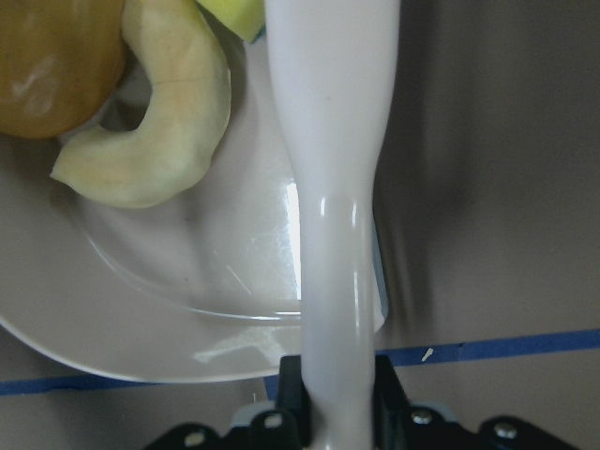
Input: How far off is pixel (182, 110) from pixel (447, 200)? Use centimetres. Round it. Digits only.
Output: 12
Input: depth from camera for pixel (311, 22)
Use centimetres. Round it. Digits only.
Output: 12
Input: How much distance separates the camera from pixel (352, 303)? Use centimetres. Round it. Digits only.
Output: 13
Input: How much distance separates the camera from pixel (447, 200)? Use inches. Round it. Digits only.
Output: 8
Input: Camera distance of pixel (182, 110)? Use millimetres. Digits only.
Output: 178
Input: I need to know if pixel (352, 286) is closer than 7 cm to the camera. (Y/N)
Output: N
